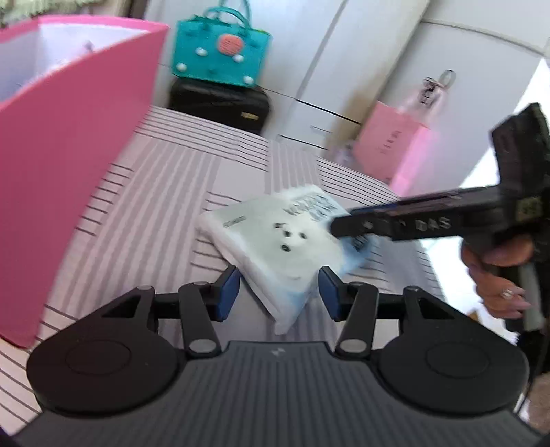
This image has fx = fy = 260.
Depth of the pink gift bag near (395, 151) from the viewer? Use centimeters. 78.5cm
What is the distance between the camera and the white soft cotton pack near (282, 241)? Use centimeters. 18.2cm
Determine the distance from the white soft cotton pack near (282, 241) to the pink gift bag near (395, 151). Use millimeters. 755mm
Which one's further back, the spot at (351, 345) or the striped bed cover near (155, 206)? the striped bed cover near (155, 206)
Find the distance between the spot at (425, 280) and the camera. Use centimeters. 25.8cm
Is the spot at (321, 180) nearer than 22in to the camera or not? yep
